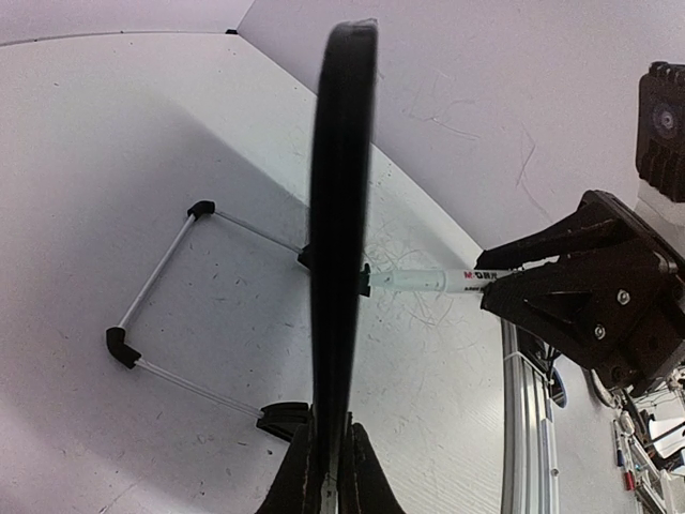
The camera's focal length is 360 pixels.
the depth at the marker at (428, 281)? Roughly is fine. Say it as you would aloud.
thirteen centimetres
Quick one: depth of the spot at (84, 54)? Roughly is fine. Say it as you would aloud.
thirty-two centimetres
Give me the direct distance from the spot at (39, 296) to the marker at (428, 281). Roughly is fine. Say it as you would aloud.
twenty-one centimetres
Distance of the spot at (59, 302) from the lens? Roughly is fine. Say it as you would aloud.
seventeen centimetres
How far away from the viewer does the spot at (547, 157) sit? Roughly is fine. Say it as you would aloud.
fifty-nine centimetres
